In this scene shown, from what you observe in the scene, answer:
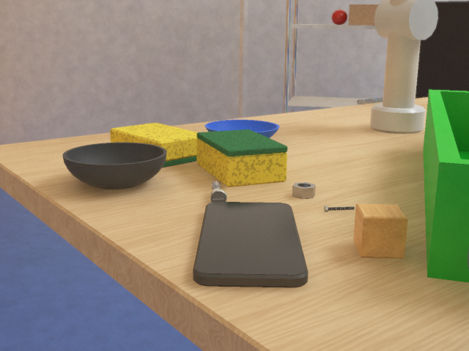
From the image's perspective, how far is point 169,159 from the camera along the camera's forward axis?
2.080 feet

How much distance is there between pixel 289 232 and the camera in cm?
41.9

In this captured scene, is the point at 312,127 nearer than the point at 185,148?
No

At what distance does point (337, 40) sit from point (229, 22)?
25.38 inches

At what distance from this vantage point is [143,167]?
528 millimetres

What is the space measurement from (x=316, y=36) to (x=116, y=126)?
139.2 cm

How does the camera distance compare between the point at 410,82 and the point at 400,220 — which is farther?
the point at 410,82

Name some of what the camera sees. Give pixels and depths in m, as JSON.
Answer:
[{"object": "bolt", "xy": [218, 193], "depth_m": 0.497}, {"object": "cube", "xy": [380, 230], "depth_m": 0.391}]

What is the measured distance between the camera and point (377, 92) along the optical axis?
3.405m

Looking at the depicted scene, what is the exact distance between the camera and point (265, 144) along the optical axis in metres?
0.578

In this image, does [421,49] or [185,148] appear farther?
[421,49]

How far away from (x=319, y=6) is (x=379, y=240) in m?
3.147

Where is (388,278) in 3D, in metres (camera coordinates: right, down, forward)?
(0.097, 0.065, 0.365)

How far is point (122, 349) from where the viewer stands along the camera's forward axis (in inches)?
68.09

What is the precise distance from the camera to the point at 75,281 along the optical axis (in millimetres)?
2177

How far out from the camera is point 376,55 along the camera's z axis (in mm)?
3353

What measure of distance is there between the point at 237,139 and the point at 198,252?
0.238 meters

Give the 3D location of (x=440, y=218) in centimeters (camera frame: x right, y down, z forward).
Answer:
(12.6, 2.6, 35.6)
